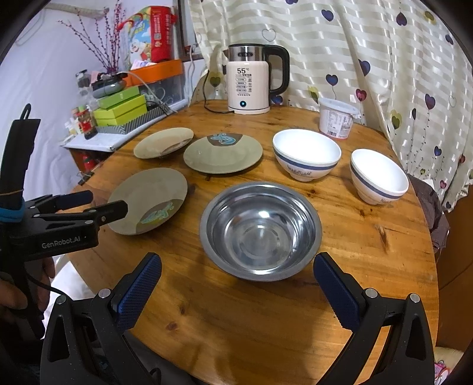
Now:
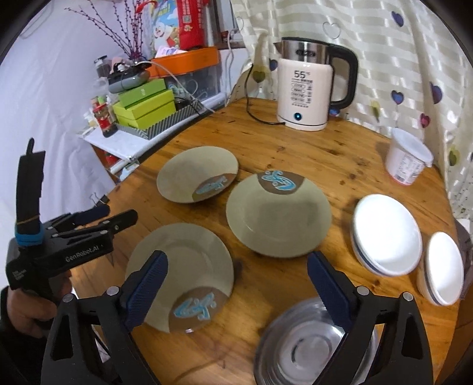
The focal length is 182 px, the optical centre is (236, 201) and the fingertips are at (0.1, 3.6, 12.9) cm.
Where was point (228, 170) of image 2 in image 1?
[186, 137]
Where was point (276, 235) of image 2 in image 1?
[220, 165]
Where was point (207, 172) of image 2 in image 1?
[171, 142]
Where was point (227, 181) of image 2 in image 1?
[185, 142]
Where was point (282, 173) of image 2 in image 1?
[226, 134]
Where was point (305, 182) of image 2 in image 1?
[243, 137]
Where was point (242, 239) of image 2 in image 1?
[196, 168]
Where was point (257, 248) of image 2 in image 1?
[207, 171]
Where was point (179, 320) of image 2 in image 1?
[146, 224]
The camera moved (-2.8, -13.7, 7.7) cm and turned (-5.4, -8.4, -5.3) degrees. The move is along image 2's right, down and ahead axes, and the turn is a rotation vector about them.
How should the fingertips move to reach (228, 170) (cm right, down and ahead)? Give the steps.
Same point in image 1: (186, 137)
Lens distortion: too large to triangulate
Depth ~ 31.1 cm
Right of the camera = (x - centre x) * depth / focal length = (228 - 236) * 31.1 / 182 = -1.4 cm
Down from the camera = (y - centre y) * depth / focal length = (170 - 201) * 31.1 / 182 = -5.3 cm
Offset = (right, down, depth) - fingertips = (-1.4, -5.3, 31.1) - (0.1, 3.6, 12.9) = (-1.5, -8.9, 18.2) cm
Would the fingertips close on that exact spot? no
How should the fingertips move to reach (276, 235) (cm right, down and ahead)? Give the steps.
Same point in image 1: (220, 165)
Lens distortion: small
Without the rotation = (220, 165) rotated by (5.4, 8.4, 5.3) degrees = (251, 147)
Parallax in y = 147 - 235 = -88 px
Pixels from centre = 147 - 201 = -54 px
Depth = (focal length * move down - pixels from centre * move ahead) / parallax = (182 * (-13.7) - (-54) * 7.7) / (-88) = (-2493.4 - (-415.8)) / (-88) = -2077.6 / (-88) = 23.6 cm
Right of the camera ~ 5.4 cm
Down from the camera ~ 4.5 cm
Offset = (right, down, depth) - fingertips = (5.4, 4.5, 23.6) - (0.1, 3.6, 12.9) = (5.3, 0.9, 10.7) cm
Would the fingertips close on that exact spot? no
